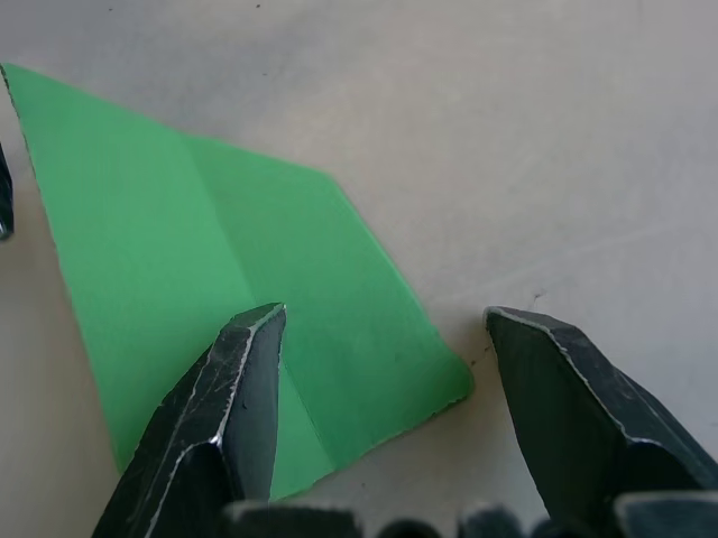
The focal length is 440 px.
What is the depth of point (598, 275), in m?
0.104
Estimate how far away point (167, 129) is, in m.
0.145
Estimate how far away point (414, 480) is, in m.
0.096
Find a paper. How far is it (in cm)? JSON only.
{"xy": [201, 258], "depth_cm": 12.1}
